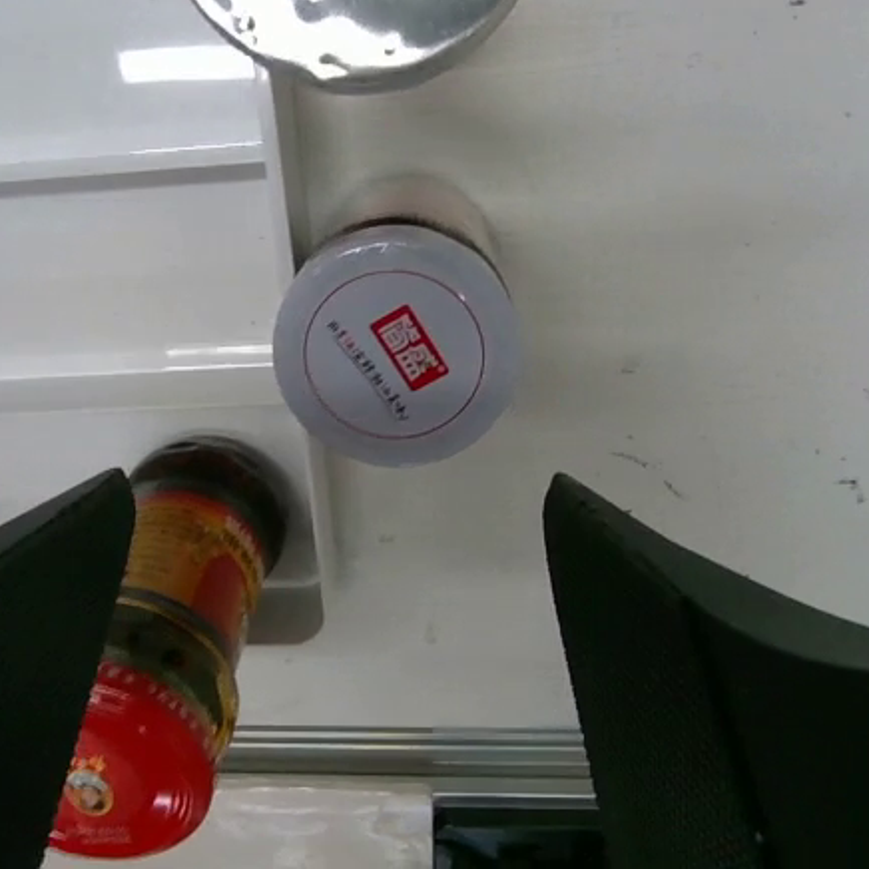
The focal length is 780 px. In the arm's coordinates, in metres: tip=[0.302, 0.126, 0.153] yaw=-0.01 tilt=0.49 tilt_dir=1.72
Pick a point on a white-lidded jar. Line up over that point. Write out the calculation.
White-lidded jar: pixel (397, 321)
Going straight down, the gripper lands at: (361, 392)
Gap right in the picture ≈ 0.009 m
Gap up in the picture ≈ 0.018 m
Picture right, in the arm's axes = (cos(yaw), sin(yaw)) = (cos(-0.01), sin(-0.01)) = (1.000, -0.010)
Picture up, in the arm's axes = (-sin(yaw), cos(yaw)) = (0.010, 1.000)
Move = gap right · picture right + gap up · picture up = 0.009 · (1.000, -0.010) + 0.018 · (0.010, 1.000) = (0.009, 0.018) m
Goal = tip + move = (0.302, 0.126) + (0.009, 0.018) = (0.311, 0.144) m
Distance to move = √(0.009² + 0.018²) = 0.02012 m
Lined up already (within 0.02 m)? 0.02012 ≥ 0.02, so no
